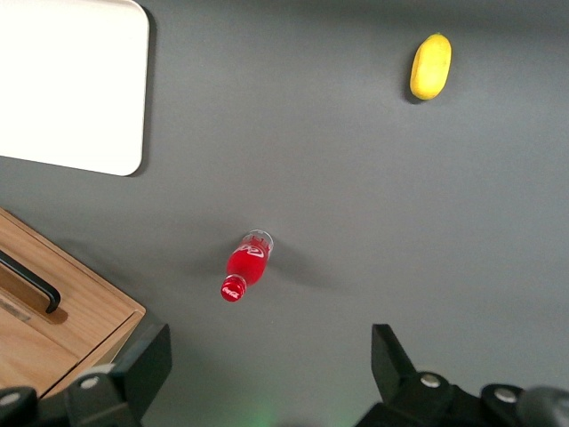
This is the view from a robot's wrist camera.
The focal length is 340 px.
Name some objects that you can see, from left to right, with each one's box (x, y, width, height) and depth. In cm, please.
1. wooden drawer box: [0, 209, 145, 187]; 53.8 cm
2. white rectangular tray: [0, 0, 148, 175]; 54.7 cm
3. red soda bottle: [220, 230, 53, 72]; 46.2 cm
4. yellow mango: [410, 33, 42, 68]; 47.0 cm

